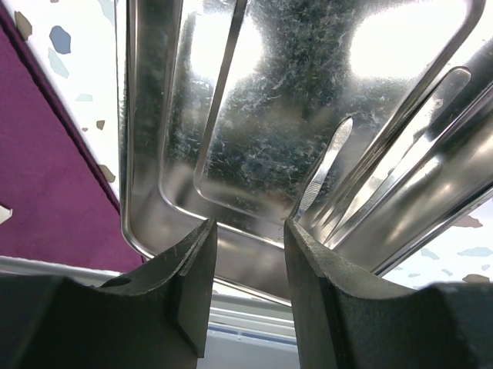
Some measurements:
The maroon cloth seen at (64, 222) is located 230mm from the end effector's fingertips.
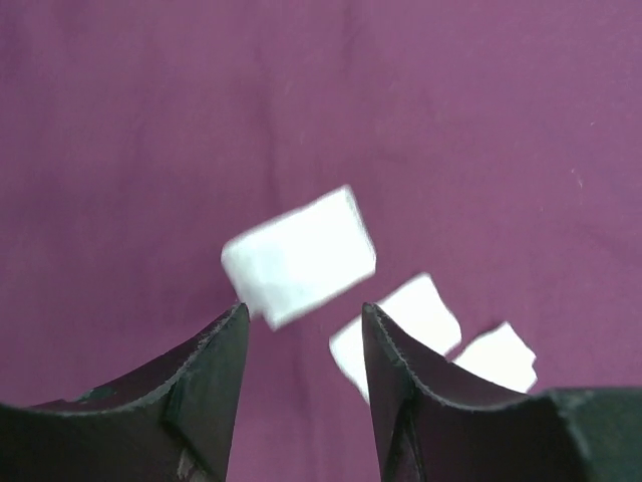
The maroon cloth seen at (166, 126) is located 112mm from the end effector's fingertips.
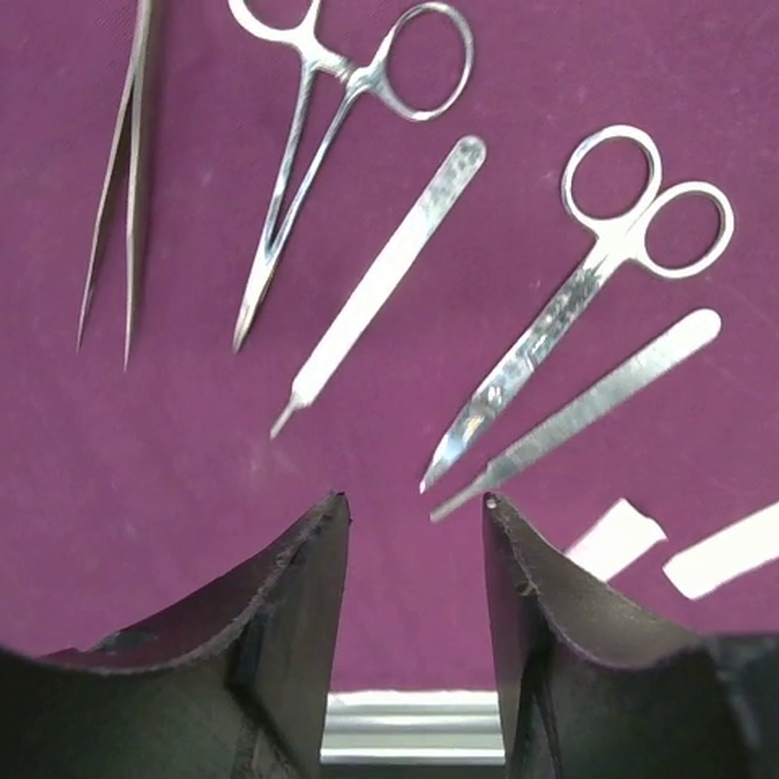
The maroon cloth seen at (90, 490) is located 174mm from the end effector's fingertips.
